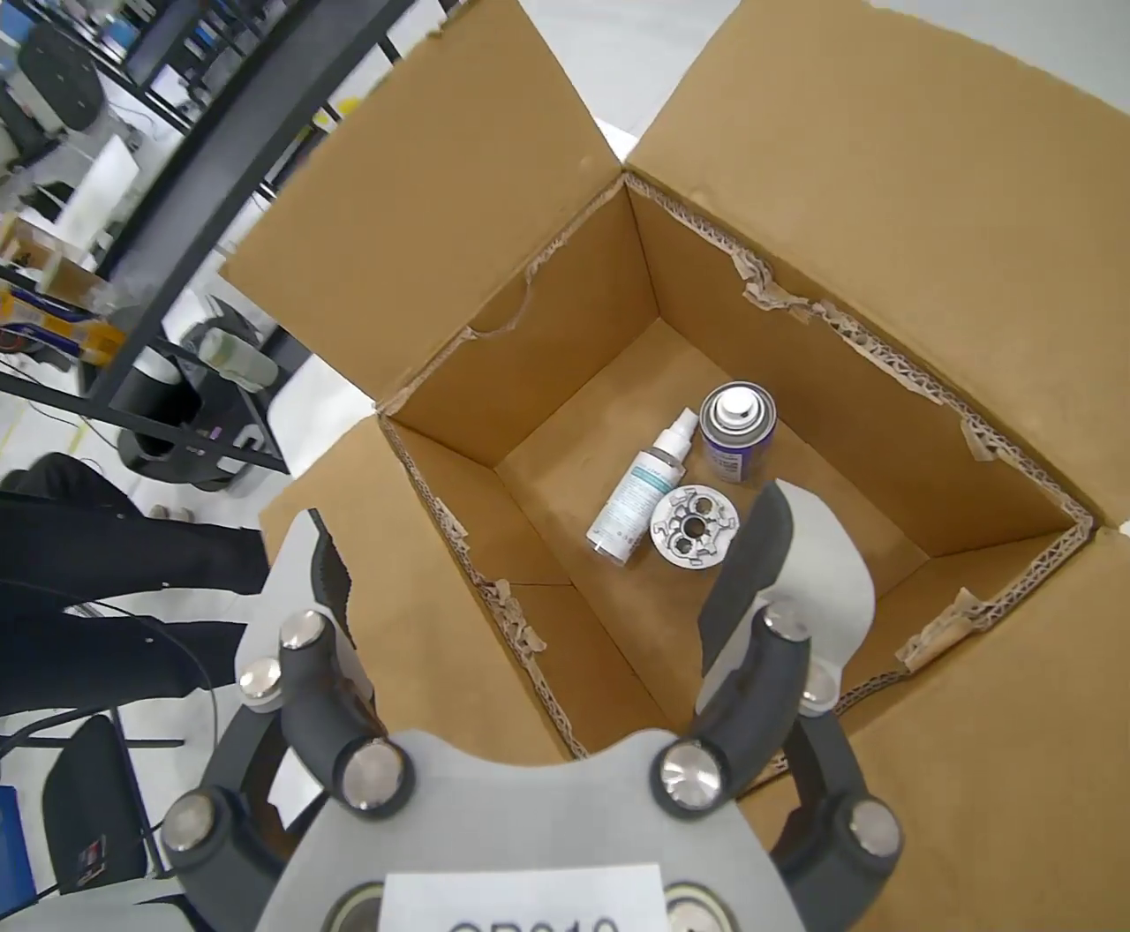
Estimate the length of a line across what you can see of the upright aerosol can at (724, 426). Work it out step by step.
True size ≈ 4.6 cm
Opposite edges: (698, 418), (770, 442)
Size in the image = √((770 − 698)² + (442 − 418)²) = 76 px
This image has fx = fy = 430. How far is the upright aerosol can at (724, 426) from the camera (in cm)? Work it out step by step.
Distance = focal length × true size ÷ size in the image = 430 × 4.6 ÷ 76 = 26.0 cm
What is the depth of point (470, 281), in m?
0.279
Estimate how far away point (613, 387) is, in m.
0.397
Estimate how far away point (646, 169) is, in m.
0.259
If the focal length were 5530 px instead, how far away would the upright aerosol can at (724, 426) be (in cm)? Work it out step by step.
Distance = focal length × true size ÷ size in the image = 5530 × 4.6 ÷ 76 = 334.7 cm
